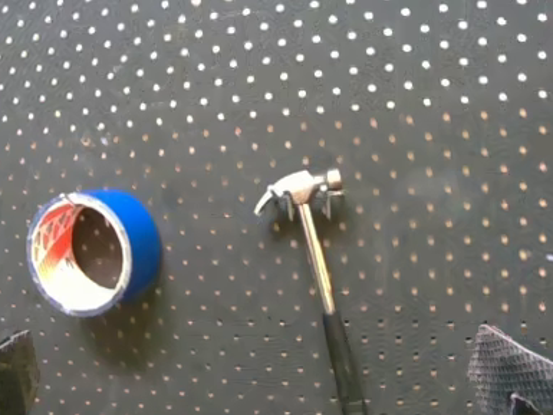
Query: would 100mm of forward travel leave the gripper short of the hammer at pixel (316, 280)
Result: yes
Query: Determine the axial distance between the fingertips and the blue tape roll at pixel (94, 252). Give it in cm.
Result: I'd say 25.6cm.
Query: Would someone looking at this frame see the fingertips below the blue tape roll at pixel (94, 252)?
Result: Yes.
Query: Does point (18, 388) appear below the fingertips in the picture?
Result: Yes.
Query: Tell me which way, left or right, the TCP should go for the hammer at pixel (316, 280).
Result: That's right.
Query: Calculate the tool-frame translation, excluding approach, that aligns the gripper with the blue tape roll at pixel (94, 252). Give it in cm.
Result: It's 14.3cm to the left and 16.4cm down.
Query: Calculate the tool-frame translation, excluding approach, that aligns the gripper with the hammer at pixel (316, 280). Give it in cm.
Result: It's 4.3cm to the right and 15.7cm down.
